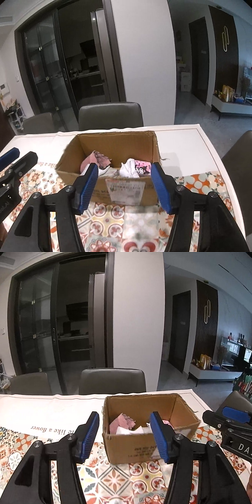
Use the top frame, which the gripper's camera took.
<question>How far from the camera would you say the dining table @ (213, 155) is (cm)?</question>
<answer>36.4</answer>
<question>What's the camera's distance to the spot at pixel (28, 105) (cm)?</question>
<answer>148.4</answer>
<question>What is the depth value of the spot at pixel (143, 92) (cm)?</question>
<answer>131.0</answer>
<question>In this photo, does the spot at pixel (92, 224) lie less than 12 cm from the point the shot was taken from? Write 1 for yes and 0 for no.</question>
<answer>0</answer>
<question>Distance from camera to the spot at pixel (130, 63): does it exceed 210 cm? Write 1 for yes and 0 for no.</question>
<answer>0</answer>
